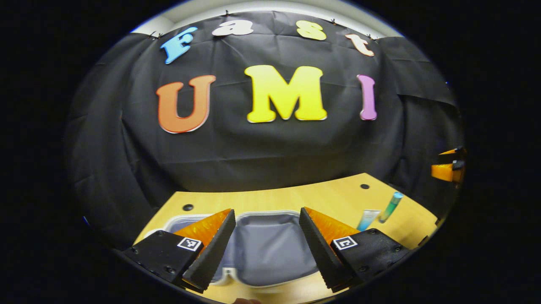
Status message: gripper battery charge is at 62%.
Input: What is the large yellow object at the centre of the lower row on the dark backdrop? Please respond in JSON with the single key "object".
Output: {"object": "letter M"}
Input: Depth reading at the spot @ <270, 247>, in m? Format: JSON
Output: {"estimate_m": 0.267}
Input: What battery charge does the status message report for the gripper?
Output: 62%
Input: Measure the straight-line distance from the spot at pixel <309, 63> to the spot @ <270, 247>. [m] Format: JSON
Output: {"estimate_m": 0.819}
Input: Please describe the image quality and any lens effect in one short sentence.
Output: The image is adequately lit but slightly soft, with strong fisheye distortion and black areas around the circular view.
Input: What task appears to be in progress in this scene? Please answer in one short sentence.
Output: The gripper appears to be positioned over grey containers, possibly to pick up or place an item, though the exact task is not clear.
